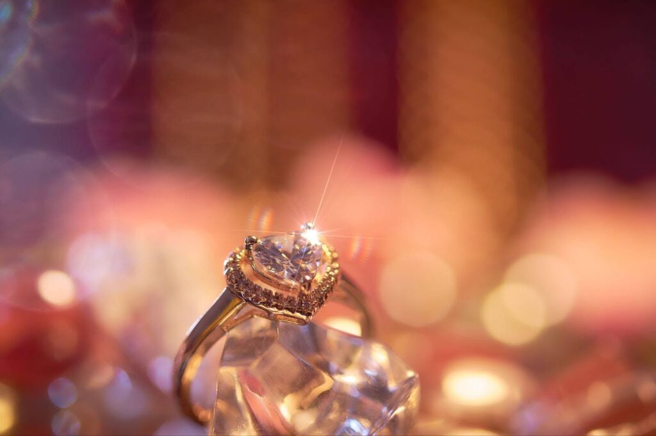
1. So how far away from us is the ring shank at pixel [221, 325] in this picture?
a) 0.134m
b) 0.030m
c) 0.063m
c)
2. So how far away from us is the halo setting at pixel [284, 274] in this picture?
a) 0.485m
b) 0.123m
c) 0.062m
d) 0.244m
c)
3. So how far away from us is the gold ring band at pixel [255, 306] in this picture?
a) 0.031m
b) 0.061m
b)
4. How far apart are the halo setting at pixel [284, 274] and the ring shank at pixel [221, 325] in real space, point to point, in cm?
0.7cm
